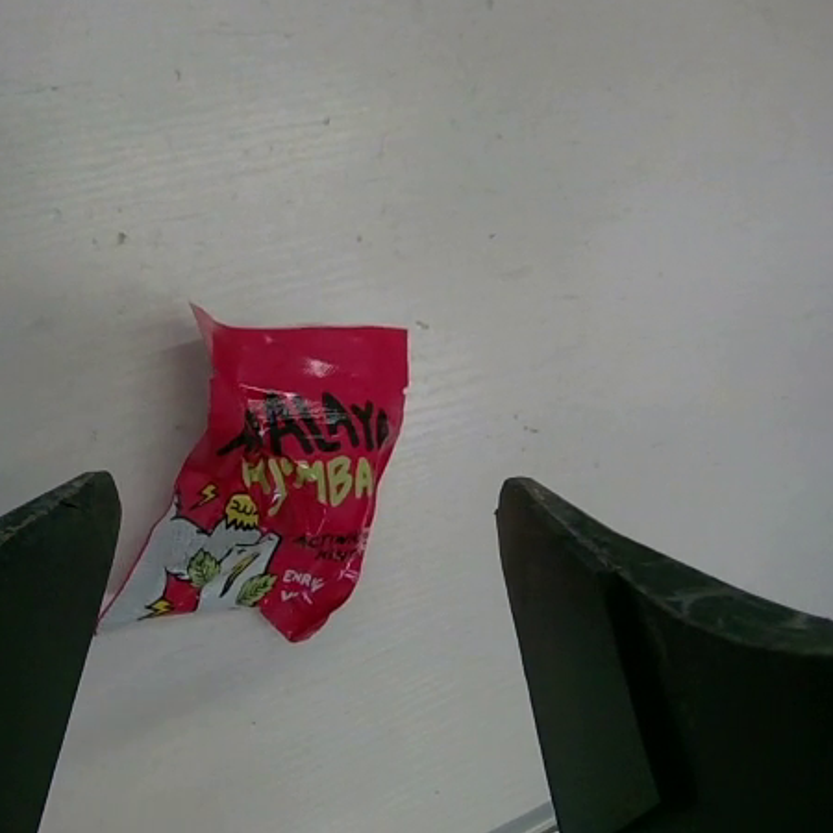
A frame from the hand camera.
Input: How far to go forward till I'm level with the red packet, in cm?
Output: 2.4 centimeters
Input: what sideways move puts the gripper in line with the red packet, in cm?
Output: 0.8 centimeters to the left
